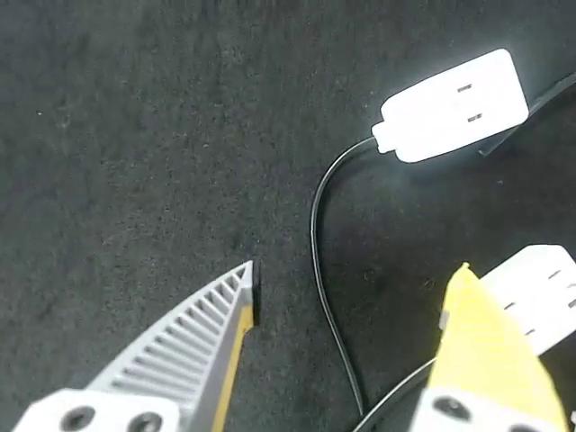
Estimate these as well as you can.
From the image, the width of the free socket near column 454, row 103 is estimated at 2.9 cm.
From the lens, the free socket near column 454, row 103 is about 15.7 cm away.
